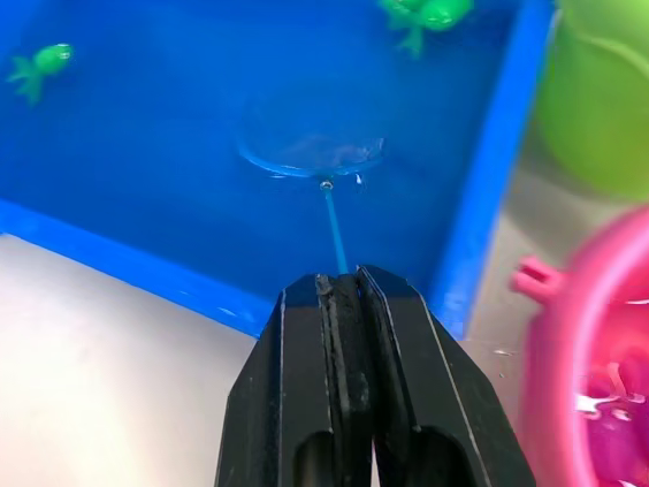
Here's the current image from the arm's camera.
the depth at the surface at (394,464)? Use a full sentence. Along the camera's viewing axis, the surface at (394,464) is 2.4 in out.
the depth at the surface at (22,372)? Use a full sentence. Along the camera's viewing axis, the surface at (22,372) is 8.6 in out.
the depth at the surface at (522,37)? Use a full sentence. Along the camera's viewing axis, the surface at (522,37) is 5.9 in out.
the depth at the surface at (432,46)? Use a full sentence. Along the camera's viewing axis, the surface at (432,46) is 7.8 in out.
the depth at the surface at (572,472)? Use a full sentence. Along the camera's viewing axis, the surface at (572,472) is 3.7 in out.
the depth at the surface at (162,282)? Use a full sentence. Along the camera's viewing axis, the surface at (162,282) is 5.1 in out.
